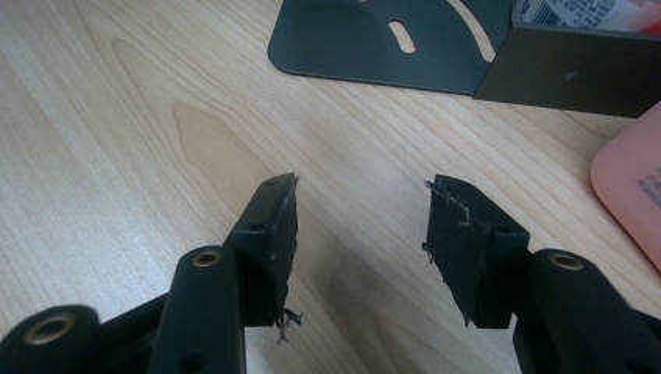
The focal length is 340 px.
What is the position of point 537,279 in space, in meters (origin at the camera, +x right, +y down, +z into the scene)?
(0.040, 0.018, 0.064)

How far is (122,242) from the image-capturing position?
0.129 meters

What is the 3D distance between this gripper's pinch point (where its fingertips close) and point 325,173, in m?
0.033

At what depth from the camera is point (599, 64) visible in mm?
131

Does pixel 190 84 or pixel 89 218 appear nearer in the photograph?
pixel 89 218

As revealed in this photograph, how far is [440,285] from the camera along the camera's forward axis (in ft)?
0.398

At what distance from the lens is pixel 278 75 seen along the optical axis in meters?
0.165

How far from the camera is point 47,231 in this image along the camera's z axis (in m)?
0.130

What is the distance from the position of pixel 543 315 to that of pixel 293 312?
79 millimetres

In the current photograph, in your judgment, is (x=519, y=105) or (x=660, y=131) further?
(x=519, y=105)

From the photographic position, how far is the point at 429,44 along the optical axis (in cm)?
17.2

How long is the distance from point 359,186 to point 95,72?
5.61 inches

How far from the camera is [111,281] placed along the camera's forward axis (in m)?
0.122

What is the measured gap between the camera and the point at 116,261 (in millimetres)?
125

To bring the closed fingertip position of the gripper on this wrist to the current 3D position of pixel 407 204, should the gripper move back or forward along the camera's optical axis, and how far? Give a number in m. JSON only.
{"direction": "forward", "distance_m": 0.023}

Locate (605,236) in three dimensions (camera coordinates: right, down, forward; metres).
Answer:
(0.106, 0.019, 0.129)

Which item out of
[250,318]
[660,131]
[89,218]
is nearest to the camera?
[250,318]

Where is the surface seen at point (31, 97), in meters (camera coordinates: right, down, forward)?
(-0.141, -0.042, 0.159)

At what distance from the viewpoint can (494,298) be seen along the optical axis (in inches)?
2.88

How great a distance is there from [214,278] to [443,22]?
0.177m

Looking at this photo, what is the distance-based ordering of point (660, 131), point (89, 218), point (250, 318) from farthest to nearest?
point (89, 218) > point (660, 131) > point (250, 318)

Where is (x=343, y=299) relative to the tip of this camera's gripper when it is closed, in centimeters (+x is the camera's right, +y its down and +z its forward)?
(-0.4, 3.3, 0.7)

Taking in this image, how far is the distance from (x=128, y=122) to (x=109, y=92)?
2.2 cm

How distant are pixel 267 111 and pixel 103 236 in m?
0.083

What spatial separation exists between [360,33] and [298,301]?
0.444 feet

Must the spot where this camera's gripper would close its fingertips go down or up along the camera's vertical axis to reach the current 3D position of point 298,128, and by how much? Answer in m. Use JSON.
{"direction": "up", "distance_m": 0.032}
